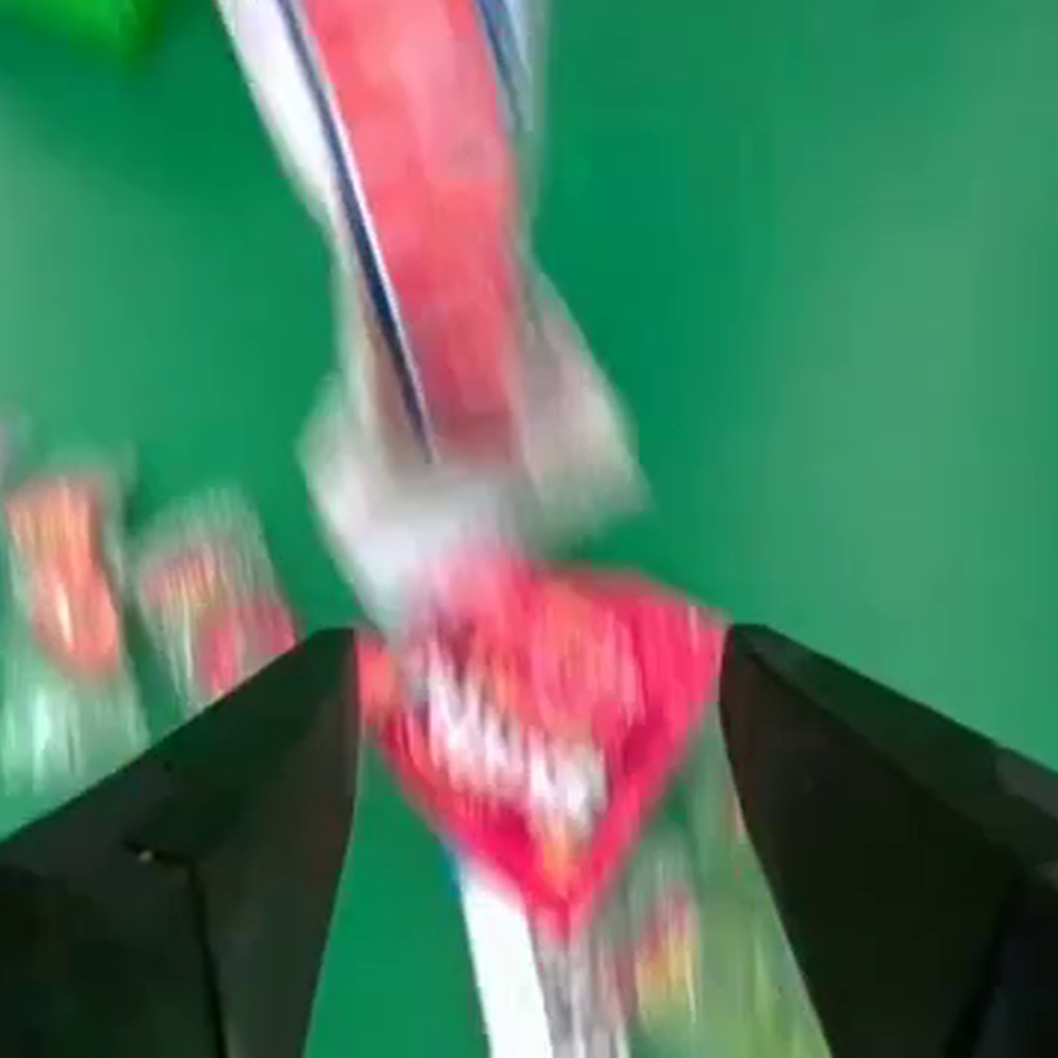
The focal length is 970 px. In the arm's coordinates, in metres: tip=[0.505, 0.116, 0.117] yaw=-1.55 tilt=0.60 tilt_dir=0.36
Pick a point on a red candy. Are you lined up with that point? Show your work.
Red candy: pixel (536, 717)
Spot straight below the gripper: (600, 702)
Offset right in the image ≈ -0.013 m
Offset up in the image ≈ -0.004 m
Image right, in the arm's axes = (cos(yaw), sin(yaw)) = (cos(-1.55), sin(-1.55)) = (0.021, -1.000)
Image up, in the arm's axes = (-sin(yaw), cos(yaw)) = (1.000, 0.021)
Move = offset right × image right + offset up × image up = -0.013 × (0.021, -1.000) + (-0.004) × (1.000, 0.021) = (-0.004, 0.013) m
Target = tip + move = (0.505, 0.116) + (-0.004, 0.013) = (0.501, 0.129) m
Distance to move = √((-0.004)² + 0.013²) = 0.014 m
Lined up (within 0.02 m)? 0.014 < 0.02, so yes
